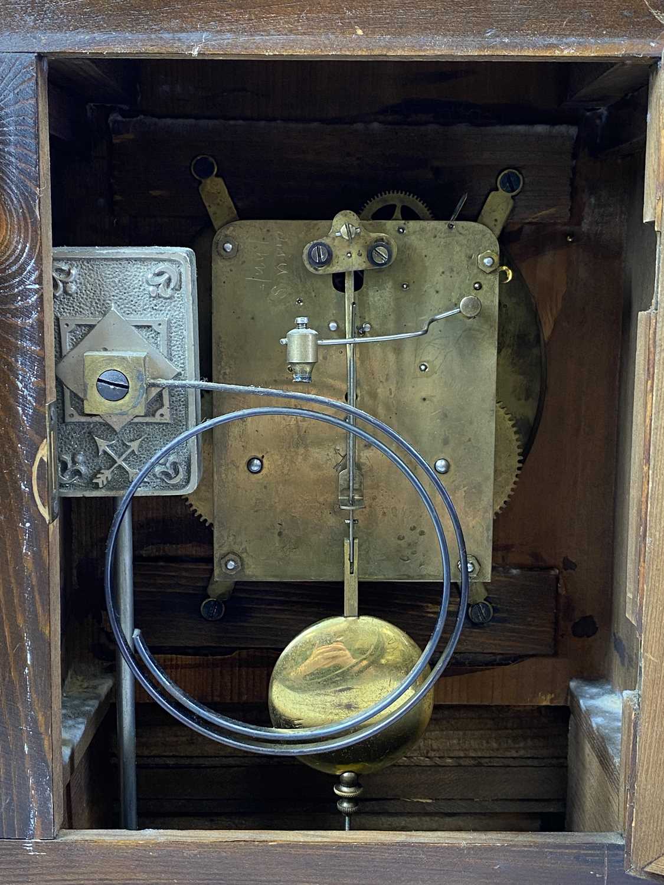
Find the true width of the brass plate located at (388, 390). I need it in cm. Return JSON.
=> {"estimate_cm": 10.6}
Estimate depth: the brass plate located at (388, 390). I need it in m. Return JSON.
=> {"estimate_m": 0.564}
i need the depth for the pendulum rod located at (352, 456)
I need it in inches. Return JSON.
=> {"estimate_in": 21.8}
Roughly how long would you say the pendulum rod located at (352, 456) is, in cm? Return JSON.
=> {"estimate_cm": 12.5}
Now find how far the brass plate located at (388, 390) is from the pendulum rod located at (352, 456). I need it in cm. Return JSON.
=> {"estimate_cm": 3.0}
